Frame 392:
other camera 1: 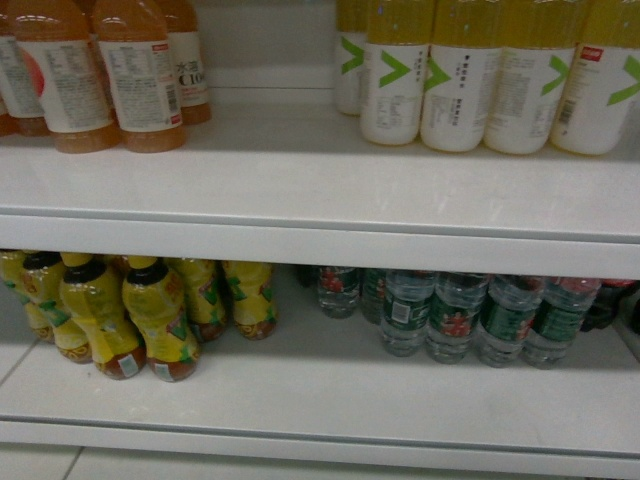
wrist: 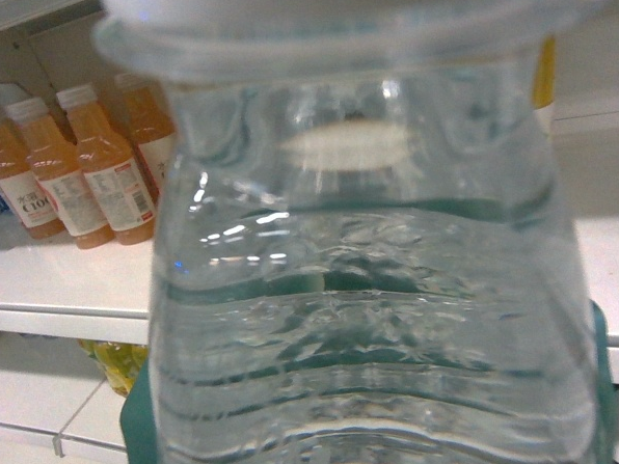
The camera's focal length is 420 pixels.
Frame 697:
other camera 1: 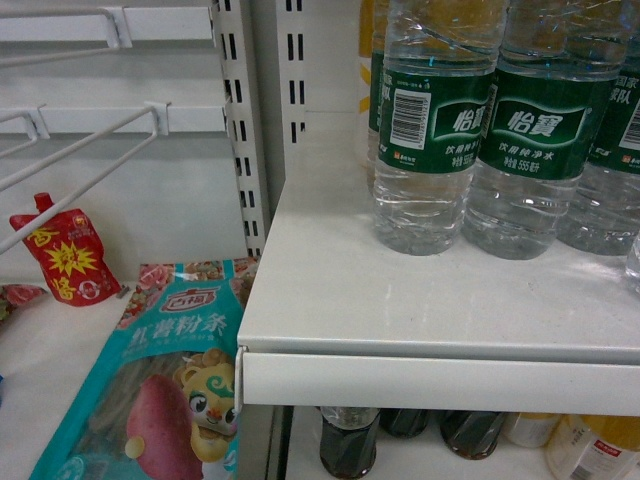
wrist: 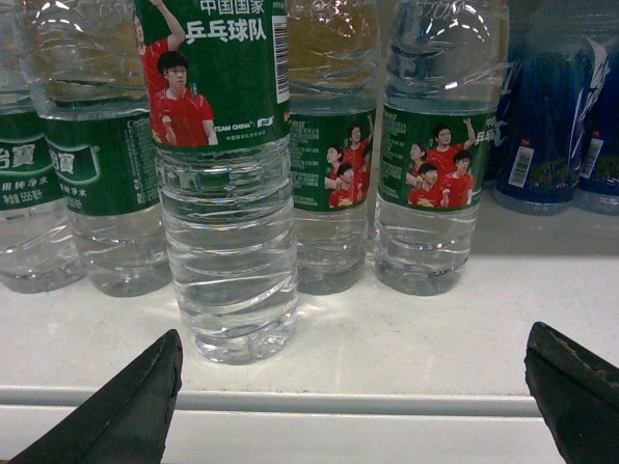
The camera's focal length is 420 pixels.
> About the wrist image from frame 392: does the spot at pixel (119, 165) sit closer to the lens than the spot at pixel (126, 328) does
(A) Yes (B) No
(B) No
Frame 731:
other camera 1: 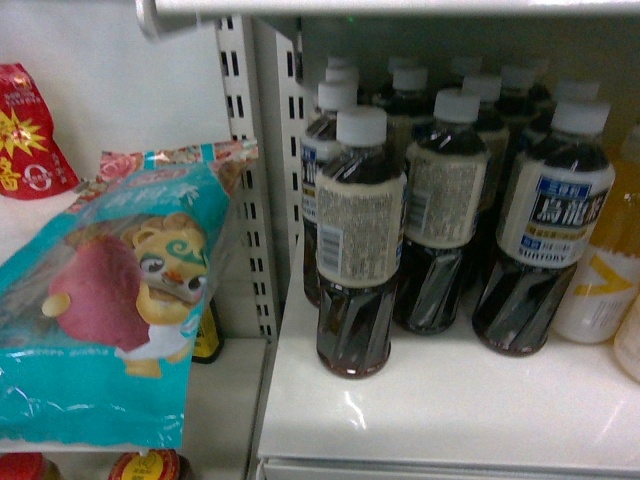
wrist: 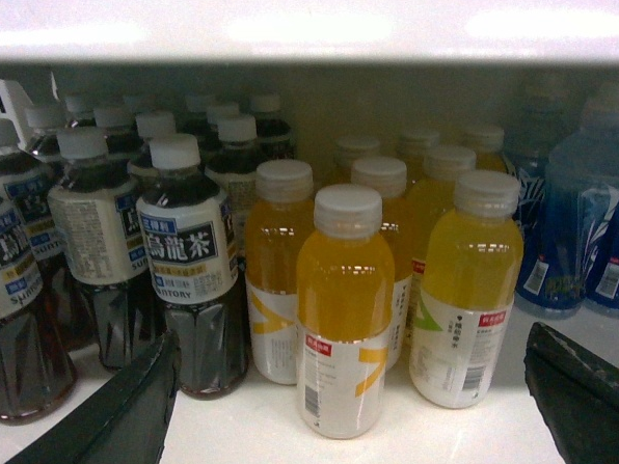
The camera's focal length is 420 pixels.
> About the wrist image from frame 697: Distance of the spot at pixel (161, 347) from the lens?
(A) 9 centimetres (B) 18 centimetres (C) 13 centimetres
(A) 9 centimetres
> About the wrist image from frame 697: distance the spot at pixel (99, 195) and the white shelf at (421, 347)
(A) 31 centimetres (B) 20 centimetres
(B) 20 centimetres
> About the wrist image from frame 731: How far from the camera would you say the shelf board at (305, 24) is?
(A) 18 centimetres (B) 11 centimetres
(B) 11 centimetres
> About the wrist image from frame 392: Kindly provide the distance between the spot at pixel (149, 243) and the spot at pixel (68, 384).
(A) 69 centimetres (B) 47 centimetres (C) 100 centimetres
(B) 47 centimetres
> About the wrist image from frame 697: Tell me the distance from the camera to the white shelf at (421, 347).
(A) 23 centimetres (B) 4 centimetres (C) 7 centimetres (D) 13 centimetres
(A) 23 centimetres
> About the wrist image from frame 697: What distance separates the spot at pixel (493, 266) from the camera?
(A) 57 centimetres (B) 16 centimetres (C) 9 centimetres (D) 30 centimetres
(D) 30 centimetres
